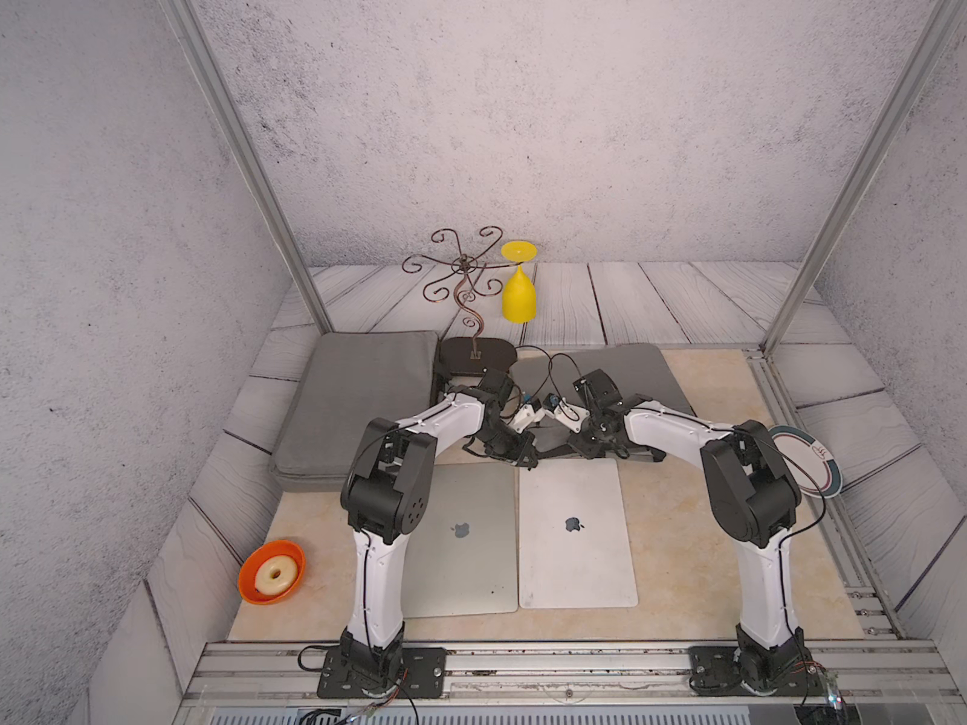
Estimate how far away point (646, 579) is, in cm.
84.7
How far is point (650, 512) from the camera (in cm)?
93.3
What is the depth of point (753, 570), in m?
0.595
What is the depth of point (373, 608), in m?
0.612
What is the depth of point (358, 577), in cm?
60.5
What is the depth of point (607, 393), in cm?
81.6
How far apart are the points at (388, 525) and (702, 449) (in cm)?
39.6
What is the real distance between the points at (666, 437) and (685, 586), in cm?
36.4
